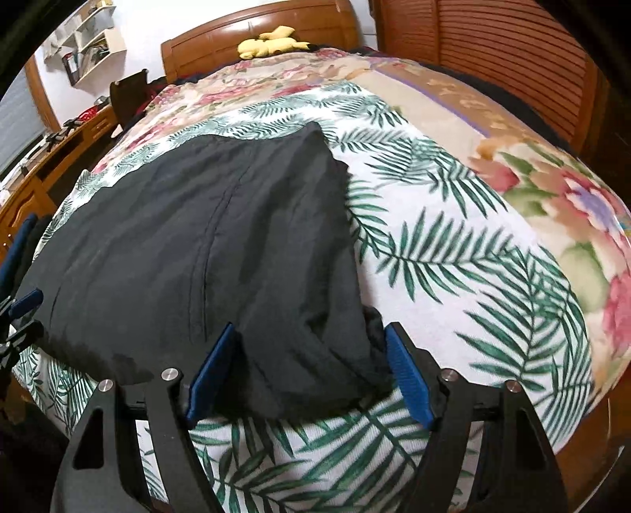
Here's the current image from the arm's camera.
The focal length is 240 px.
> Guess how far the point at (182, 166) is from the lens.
9.1 inches.
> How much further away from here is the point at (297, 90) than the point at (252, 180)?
12.4 inches.
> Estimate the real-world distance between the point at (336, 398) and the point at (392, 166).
8.6 inches.
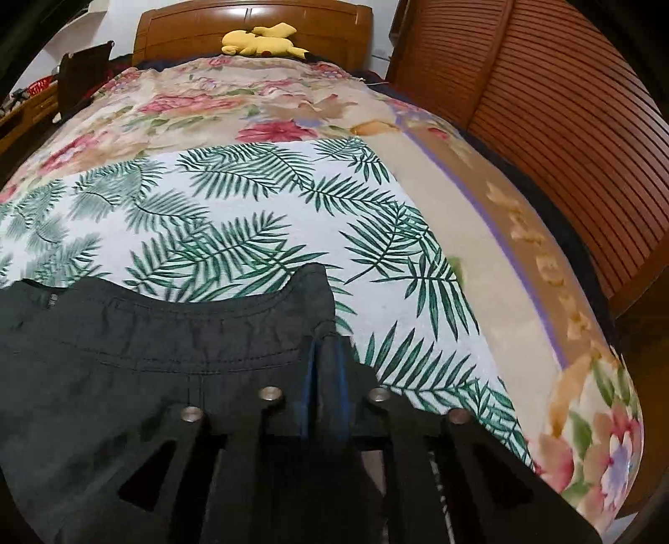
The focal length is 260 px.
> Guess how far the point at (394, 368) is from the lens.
6.4 inches.
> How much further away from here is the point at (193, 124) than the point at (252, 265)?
7.1 inches.
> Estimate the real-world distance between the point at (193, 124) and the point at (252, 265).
15.8 inches.
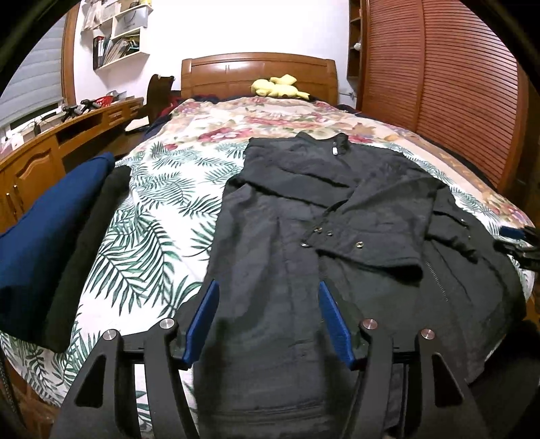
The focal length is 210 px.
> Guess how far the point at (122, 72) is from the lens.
45.3 inches.
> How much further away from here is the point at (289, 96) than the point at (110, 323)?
44.8 inches.
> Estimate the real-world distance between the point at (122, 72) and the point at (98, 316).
82.8 inches.
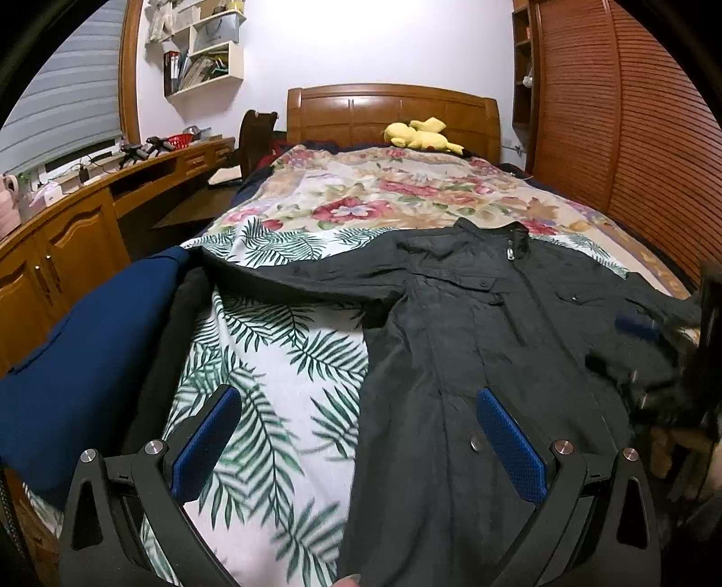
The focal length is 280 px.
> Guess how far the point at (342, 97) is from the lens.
55.6 inches.
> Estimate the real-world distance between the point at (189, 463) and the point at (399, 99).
72.4 inches.
